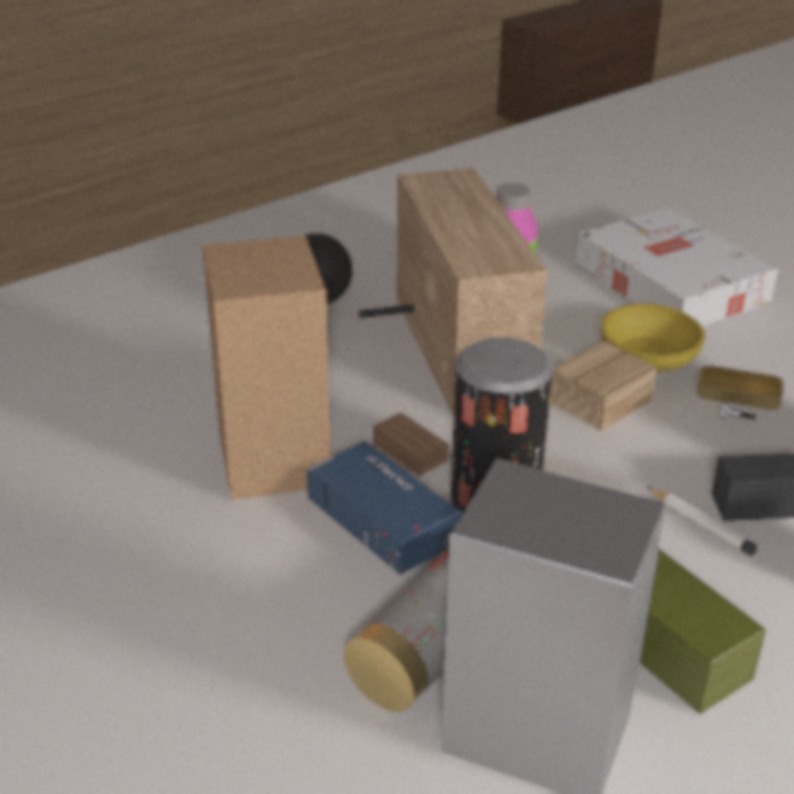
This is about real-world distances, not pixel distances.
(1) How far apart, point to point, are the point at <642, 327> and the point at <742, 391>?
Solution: about 11.0 centimeters
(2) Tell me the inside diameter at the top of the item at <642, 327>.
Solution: about 8.0 centimeters
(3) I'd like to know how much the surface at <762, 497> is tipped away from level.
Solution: about 90 deg
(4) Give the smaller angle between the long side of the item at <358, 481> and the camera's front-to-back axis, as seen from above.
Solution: about 40 deg
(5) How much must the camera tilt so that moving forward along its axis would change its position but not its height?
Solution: about 34 deg
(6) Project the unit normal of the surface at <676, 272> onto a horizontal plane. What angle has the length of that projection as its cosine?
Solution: about 90 deg
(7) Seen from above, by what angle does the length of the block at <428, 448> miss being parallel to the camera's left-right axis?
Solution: about 49 deg
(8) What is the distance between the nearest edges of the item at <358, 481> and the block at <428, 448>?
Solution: about 2.7 centimeters
